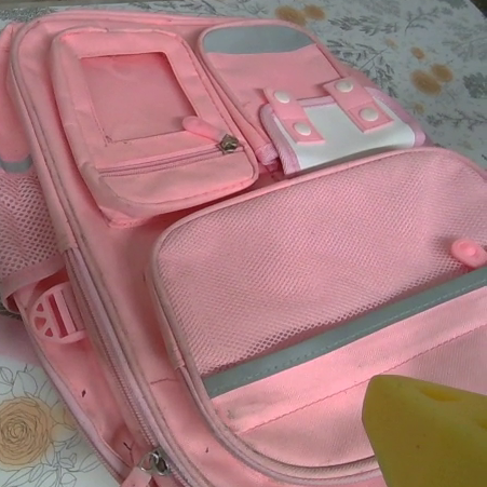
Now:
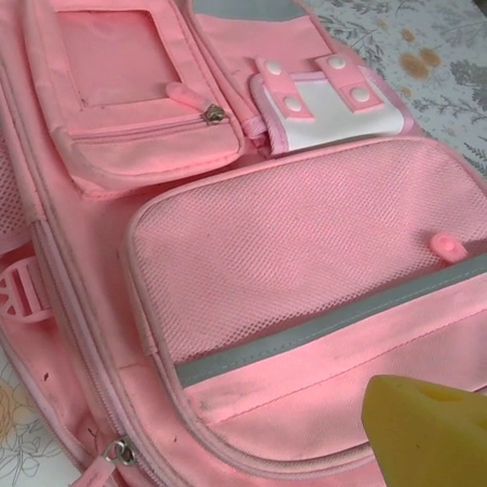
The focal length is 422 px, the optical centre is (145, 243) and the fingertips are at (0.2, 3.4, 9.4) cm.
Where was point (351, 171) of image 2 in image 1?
[364, 185]
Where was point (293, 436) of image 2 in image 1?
[321, 443]
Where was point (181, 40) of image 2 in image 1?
[195, 77]
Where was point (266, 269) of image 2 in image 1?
[285, 283]
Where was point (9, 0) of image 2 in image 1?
[37, 51]
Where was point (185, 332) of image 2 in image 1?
[210, 345]
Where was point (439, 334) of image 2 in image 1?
[465, 339]
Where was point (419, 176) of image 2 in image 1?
[434, 185]
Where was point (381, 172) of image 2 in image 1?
[395, 184]
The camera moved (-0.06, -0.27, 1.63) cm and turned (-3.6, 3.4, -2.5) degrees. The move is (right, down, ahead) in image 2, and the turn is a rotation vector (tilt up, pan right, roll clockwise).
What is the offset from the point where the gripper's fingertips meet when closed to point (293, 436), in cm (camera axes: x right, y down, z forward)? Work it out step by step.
Same point in image 1: (321, 443)
Lens distortion: small
Without the rotation = (321, 443) rotated by (3.6, -3.4, 2.5) degrees = (280, 414)
Parallax in y = 414 − 436 = -22 px
Pixels from centre = 414 − 243 = 171 px
Depth = (focal length × move down − pixels from centre × move ahead) / parallax = (422 × (-0.27) − 171 × 1.63) / (-22) = (-113.94 − 278.73) / (-22) = -392.67 / (-22) = 17.8 cm
Right of the camera = (x − centre x) × depth / focal length = (293 − 145) × 17.8 / 422 = 6.2 cm
Down from the camera = (y − centre y) × depth / focal length = (436 − 243) × 17.8 / 422 = 8.1 cm
Offset = (right, down, depth) − fingertips = (6.2, 8.1, 17.8) − (0.2, 3.4, 9.4) = (6.0, 4.7, 8.4) cm
Is that point where the fingertips would close? no
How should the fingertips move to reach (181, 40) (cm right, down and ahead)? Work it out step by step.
Same point in image 1: (195, 77)
Lens distortion: small
Without the rotation = (195, 77) rotated by (3.6, -3.4, 2.5) degrees = (179, 49)
Parallax in y = 49 − 40 = 9 px, too small to triangulate
Depth by eye ≈ 28.5 cm
Right of the camera = (x − centre x) × depth / focal length = (181 − 145) × 28.5 / 422 = 2.4 cm
Down from the camera = (y − centre y) × depth / focal length = (40 − 243) × 28.5 / 422 = -13.7 cm
Offset = (right, down, depth) − fingertips = (2.4, -13.7, 28.5) − (0.2, 3.4, 9.4) = (2.2, -17.1, 19.1) cm
Is that point where the fingertips would close? no
